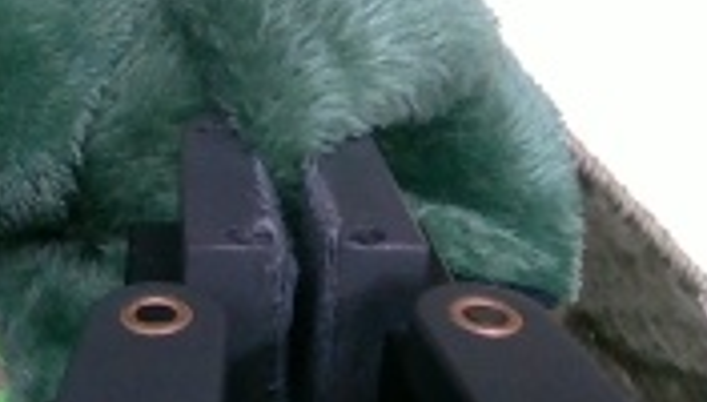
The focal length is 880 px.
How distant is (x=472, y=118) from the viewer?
11.8 cm

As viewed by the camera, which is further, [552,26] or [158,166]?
[552,26]

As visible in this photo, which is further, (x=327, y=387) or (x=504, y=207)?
(x=504, y=207)

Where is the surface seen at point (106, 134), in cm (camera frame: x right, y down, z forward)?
(-3.2, -0.9, 11.1)

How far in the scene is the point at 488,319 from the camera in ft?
0.263

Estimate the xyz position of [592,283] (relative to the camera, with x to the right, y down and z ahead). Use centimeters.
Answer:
(8.2, 2.8, 33.5)

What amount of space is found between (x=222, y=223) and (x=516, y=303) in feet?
0.089

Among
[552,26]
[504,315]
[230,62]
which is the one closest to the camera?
[504,315]

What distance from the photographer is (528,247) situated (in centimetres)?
12.2

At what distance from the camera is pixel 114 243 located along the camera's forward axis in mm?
116

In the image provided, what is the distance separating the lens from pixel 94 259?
116 mm

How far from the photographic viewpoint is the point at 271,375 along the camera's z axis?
8.5 cm

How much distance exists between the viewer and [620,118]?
0.407m

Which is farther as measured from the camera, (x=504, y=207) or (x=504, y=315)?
(x=504, y=207)

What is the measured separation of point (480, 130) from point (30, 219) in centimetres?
6.1

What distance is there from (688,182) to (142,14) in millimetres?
340

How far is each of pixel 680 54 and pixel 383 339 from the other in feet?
1.204

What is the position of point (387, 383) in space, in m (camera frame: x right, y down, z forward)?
(0.003, 0.017, 0.085)

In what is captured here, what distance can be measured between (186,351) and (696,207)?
374 mm

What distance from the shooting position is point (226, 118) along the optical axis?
110 mm

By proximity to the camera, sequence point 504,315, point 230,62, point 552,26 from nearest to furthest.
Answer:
point 504,315, point 230,62, point 552,26

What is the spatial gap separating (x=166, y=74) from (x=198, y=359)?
0.179ft

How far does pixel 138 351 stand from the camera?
0.067m
